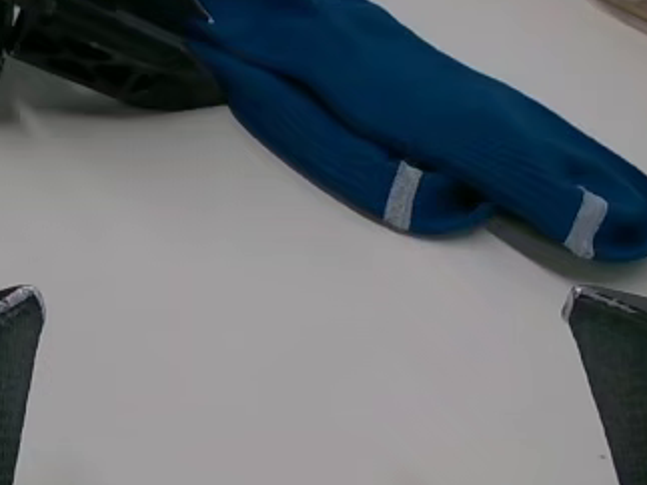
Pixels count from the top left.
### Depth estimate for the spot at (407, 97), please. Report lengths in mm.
279 millimeters.

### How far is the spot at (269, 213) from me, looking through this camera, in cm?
24.1 centimeters.

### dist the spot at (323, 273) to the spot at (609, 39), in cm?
23.1 centimeters.

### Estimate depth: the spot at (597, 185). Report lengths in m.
0.257 meters.

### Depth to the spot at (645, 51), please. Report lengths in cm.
38.3 centimeters.

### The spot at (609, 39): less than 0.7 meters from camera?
Yes.

